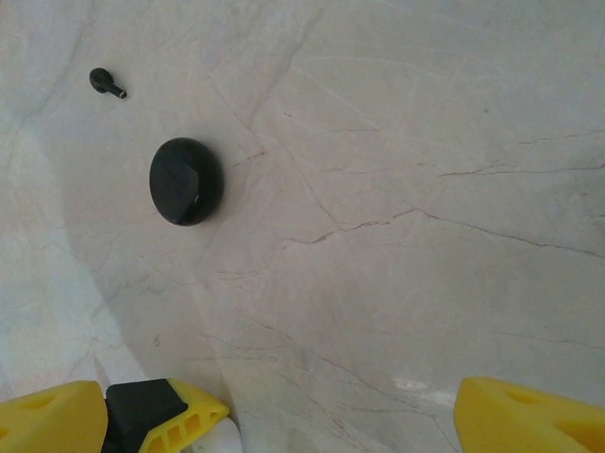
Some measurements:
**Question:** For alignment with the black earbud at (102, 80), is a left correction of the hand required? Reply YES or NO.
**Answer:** YES

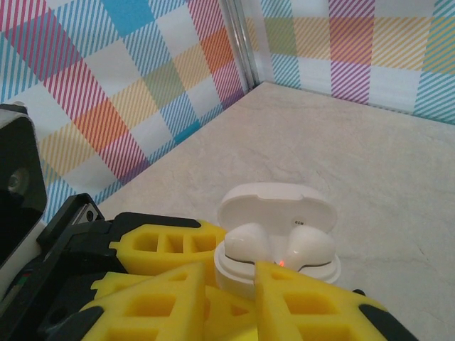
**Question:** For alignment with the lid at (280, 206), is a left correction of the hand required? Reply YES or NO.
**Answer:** NO

